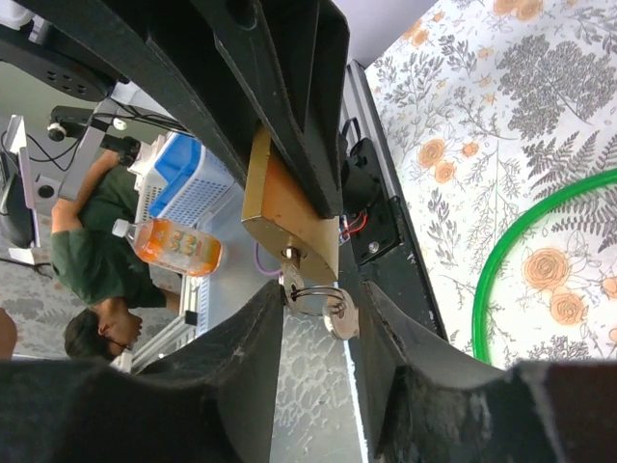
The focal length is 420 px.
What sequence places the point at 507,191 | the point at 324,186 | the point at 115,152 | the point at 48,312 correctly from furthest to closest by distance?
the point at 48,312 → the point at 115,152 → the point at 507,191 → the point at 324,186

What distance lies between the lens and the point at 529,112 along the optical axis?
0.439 metres

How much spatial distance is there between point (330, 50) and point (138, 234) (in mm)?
716

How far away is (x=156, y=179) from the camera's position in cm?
113.3

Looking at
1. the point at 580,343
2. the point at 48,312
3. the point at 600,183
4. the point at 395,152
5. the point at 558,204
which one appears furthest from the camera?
the point at 48,312

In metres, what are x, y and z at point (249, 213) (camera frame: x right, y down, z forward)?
(-0.019, -0.006, 0.135)

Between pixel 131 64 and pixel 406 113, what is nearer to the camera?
pixel 131 64

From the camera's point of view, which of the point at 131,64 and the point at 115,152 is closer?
the point at 131,64

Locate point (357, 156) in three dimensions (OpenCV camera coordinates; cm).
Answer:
(7.3, -11.1, 62.0)

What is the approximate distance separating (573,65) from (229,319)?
18.66 inches

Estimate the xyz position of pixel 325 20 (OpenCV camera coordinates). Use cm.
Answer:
(0.7, -8.2, 16.3)

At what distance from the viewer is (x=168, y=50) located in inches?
5.18

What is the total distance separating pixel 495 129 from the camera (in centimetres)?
46.6

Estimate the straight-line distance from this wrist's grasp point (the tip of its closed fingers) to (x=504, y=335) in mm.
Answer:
298

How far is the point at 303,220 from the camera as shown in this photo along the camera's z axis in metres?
0.150

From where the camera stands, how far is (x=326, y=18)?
6.38 inches

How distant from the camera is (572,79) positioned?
0.416 metres

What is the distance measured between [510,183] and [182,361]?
1.406ft

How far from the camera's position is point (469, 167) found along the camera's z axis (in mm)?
476

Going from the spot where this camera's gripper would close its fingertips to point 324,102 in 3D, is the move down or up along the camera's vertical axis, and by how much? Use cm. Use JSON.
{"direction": "up", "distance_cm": 7.2}

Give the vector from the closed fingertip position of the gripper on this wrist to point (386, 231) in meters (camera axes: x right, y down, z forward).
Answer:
(0.094, -0.019, 0.378)

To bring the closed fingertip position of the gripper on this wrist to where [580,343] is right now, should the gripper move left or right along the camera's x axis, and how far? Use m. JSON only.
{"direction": "right", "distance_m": 0.217}

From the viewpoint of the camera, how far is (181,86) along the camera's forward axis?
0.138 m

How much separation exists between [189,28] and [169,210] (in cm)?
85.2

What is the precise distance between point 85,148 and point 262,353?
790 millimetres

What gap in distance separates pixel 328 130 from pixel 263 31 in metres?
0.054

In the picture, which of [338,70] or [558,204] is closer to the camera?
[338,70]
